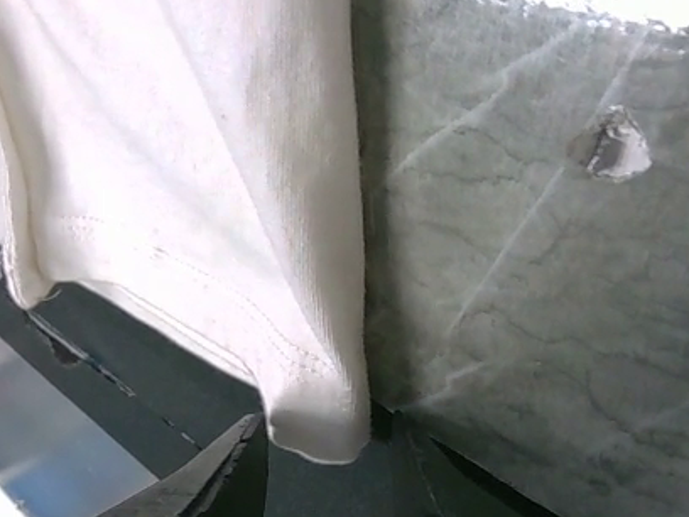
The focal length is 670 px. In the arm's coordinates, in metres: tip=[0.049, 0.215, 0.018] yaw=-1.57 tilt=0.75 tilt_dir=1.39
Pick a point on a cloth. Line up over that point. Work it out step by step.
Cloth: at (132, 114)
Spot straight below the gripper: (327, 430)
Error right in the image ≈ -0.061 m
Error up in the image ≈ 0.054 m
Image right, in the arm's axes = (cos(yaw), sin(yaw)) = (cos(-1.57), sin(-1.57)) = (0.001, -1.000)
Image up, in the arm's axes = (-sin(yaw), cos(yaw)) = (1.000, 0.001)
Move = error right × image right + error up × image up = -0.061 × (0.001, -1.000) + 0.054 × (1.000, 0.001) = (0.054, 0.061) m
Target = tip + move = (0.049, 0.215) + (0.054, 0.061) = (0.103, 0.276) m
Length of the move = √(0.054² + 0.061²) = 0.081 m
Lined up before the move (within 0.02 m)? 0.081 ≥ 0.02, so no
